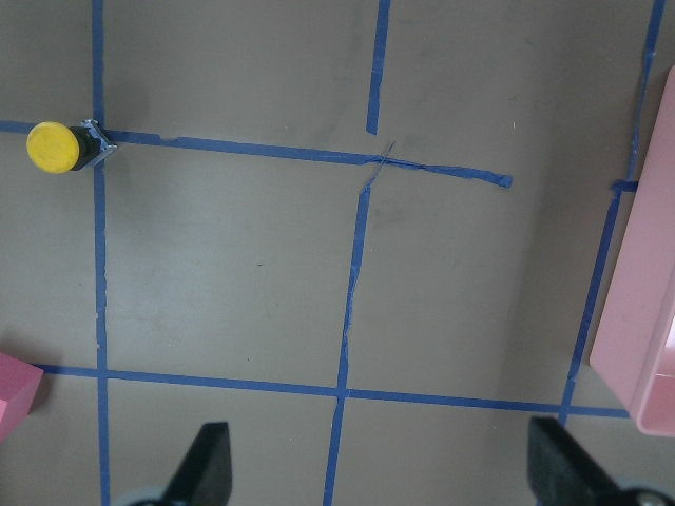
- pixel (x=517, y=73) z distance from camera: 428 mm.
- sensor-to-pixel (x=7, y=354) distance: 486 mm.
- depth of pixel (x=330, y=256): 467 mm.
- distance camera to pixel (x=393, y=354): 493 mm.
- pixel (x=504, y=215) z-depth: 460 mm.
- distance from pixel (x=330, y=256) to pixel (x=6, y=217): 303 mm.
- lens-to-pixel (x=604, y=359) distance: 467 mm.
